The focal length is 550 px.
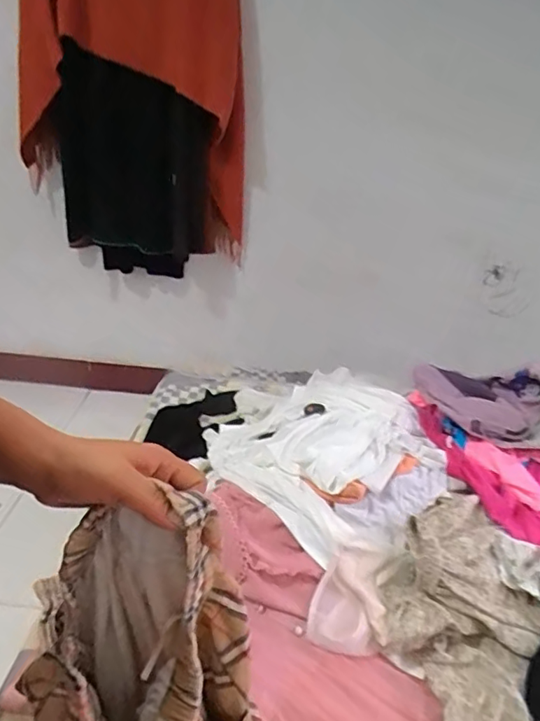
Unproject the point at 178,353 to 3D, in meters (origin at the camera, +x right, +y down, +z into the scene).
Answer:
(-0.329, -0.024, 1.969)

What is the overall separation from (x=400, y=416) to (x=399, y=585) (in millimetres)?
389

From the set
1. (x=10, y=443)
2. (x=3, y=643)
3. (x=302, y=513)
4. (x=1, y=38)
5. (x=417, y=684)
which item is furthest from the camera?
(x=1, y=38)

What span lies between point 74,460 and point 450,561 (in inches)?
23.51

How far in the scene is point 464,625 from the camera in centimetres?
74.2

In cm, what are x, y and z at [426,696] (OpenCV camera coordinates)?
(19.9, 42.8, 69.5)

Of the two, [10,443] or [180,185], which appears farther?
[180,185]

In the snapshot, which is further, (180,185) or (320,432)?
(180,185)

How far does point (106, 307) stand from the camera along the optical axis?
191.3cm

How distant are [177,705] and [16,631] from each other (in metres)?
1.069

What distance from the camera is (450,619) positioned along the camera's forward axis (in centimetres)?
72.9

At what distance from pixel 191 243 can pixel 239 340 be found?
0.391 meters

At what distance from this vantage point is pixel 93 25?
4.805 ft

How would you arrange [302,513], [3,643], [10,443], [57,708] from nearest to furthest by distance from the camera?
[10,443]
[57,708]
[302,513]
[3,643]

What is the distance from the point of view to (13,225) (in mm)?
1781

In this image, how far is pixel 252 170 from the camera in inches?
67.39

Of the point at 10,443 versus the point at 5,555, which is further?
the point at 5,555

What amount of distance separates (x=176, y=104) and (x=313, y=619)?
1349mm

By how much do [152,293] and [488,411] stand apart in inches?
48.06

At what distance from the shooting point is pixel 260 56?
155.6cm

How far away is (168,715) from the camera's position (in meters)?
0.409

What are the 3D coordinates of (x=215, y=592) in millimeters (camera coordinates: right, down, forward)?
(-42, 176, 415)

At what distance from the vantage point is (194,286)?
1.878 metres
